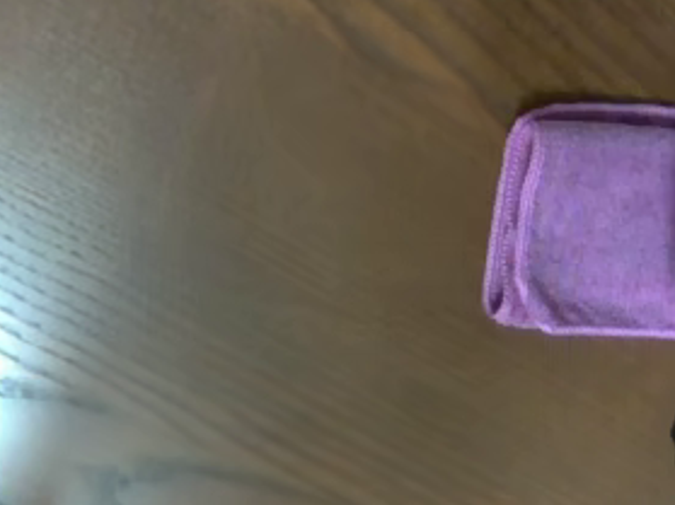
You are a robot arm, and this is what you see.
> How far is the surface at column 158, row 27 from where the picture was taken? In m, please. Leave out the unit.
0.312
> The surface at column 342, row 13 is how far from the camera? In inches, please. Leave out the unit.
12.7
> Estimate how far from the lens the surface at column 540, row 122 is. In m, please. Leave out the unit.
0.343
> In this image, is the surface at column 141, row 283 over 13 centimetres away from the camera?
Yep
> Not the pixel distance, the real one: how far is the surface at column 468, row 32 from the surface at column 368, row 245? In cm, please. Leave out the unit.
9.8
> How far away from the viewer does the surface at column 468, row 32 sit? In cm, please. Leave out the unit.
33.2
